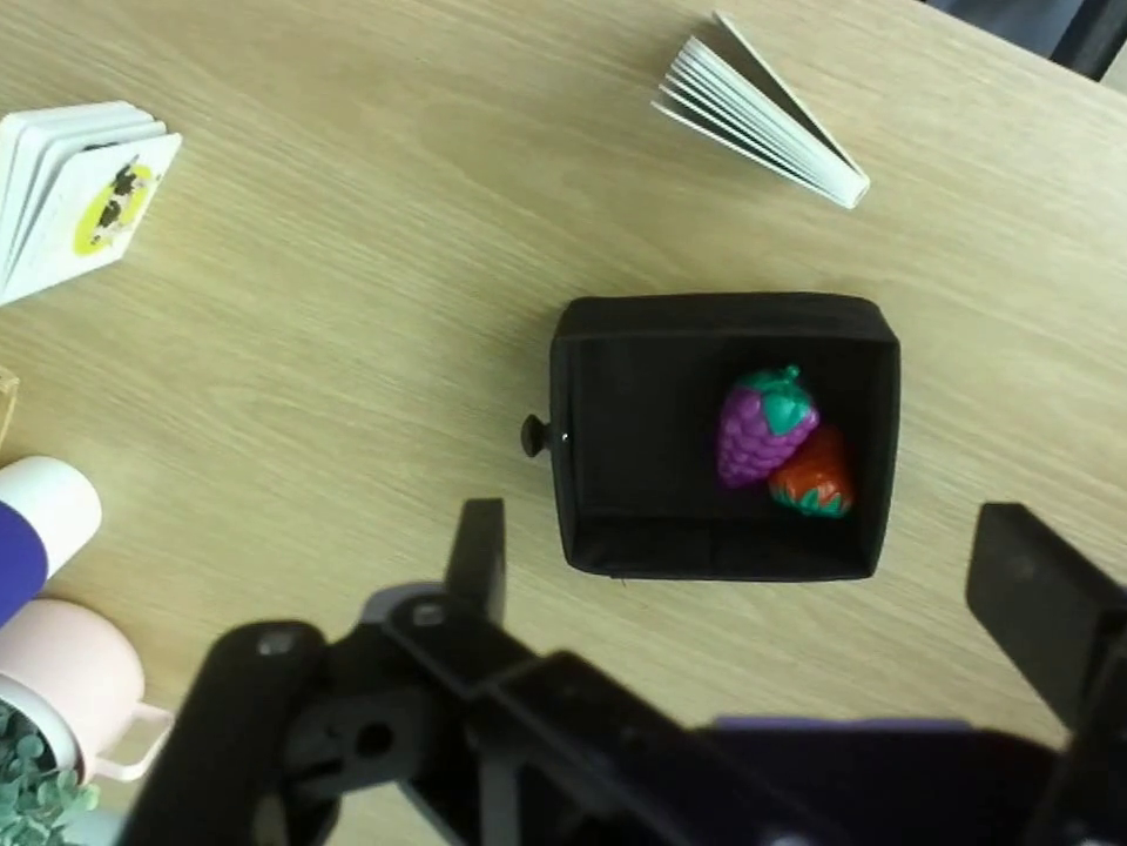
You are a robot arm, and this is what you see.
Input: Assuming the axes x forward, y left, z up, what is the location of the small black knob in millimeters relative to the camera?
Output: (473, 27, -3)
